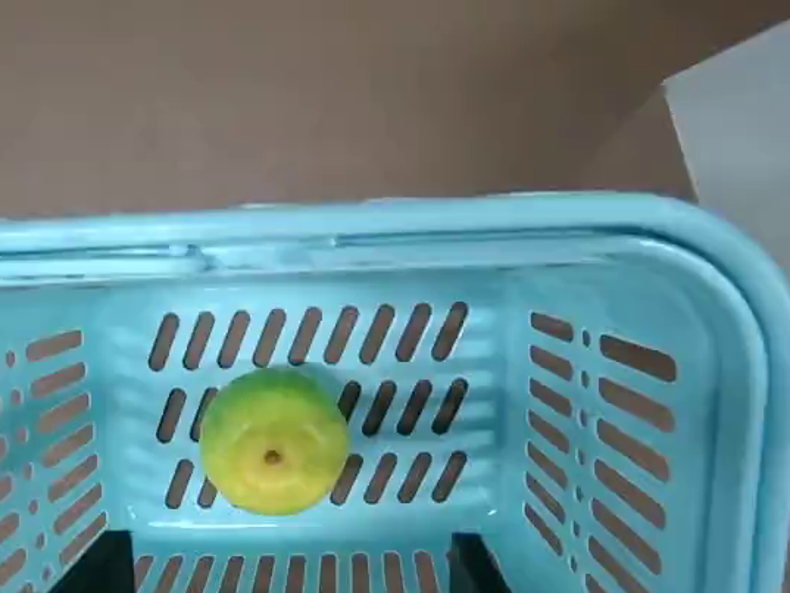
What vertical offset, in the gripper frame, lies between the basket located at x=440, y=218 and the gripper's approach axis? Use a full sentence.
In the gripper frame, the vertical correction needed to align with the basket located at x=440, y=218 is 9 cm up.
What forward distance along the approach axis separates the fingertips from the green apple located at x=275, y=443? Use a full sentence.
In the pointing direction, the distance still to close between the jaws and the green apple located at x=275, y=443 is 14 cm.
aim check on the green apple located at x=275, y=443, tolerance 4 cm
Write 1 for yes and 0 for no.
1
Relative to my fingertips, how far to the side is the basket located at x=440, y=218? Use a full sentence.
Centering the tool tip on the basket located at x=440, y=218 calls for a sideways translation of 4 cm to the right.
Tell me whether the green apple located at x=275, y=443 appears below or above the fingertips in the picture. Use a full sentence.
In the picture, the green apple located at x=275, y=443 is above the fingertips.
